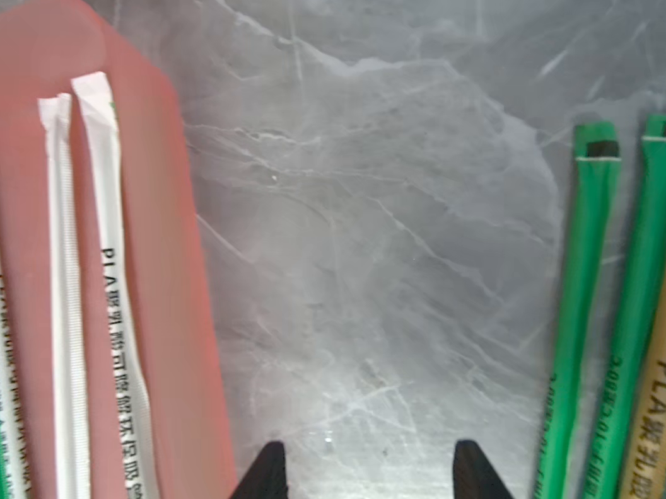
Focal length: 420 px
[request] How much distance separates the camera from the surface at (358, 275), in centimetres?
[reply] 15.3 centimetres.
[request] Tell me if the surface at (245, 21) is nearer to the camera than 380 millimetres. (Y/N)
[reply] Y.
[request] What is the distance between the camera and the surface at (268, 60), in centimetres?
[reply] 16.4 centimetres.
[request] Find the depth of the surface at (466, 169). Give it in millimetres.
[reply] 141 millimetres.
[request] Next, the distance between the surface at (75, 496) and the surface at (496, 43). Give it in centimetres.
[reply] 22.7 centimetres.
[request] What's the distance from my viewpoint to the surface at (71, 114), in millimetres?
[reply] 187 millimetres.
